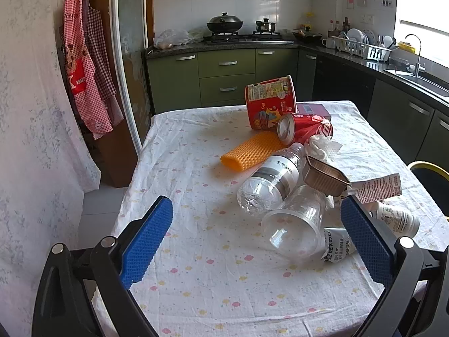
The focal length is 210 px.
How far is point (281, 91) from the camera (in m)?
0.434
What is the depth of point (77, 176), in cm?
81.2
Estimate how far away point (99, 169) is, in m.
1.146
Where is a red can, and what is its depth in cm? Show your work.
Position in the image: (295, 127)
Edge pixels: (303, 114), (306, 142)
Size in the image = √((306 - 303)² + (142 - 114)²) = 28 px
Actual size ≈ 5.6 cm
Distance = focal length × actual size / size in the image = 210 × 5.6 / 28 = 42.0 cm
